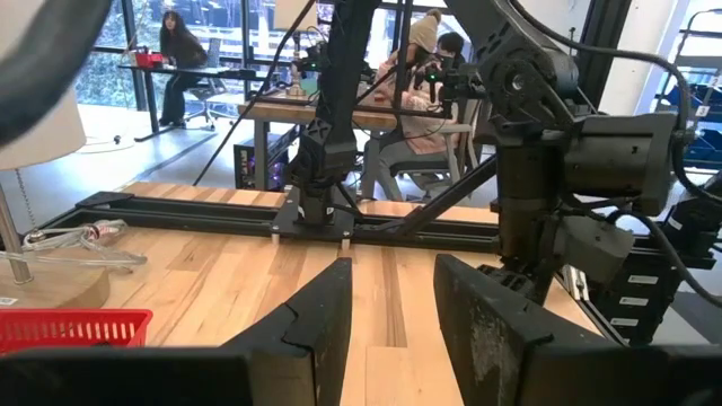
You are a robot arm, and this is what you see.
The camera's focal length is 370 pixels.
Range to the point at <598, 219>? Give it in cm.

32.3 cm

Where along the depth axis is the point at <86, 380>, counting from the camera? Give it in cm.

3.5 cm

Work out which of the point at <624, 232> and the point at <602, 80> is closer to the camera.

the point at <624, 232>

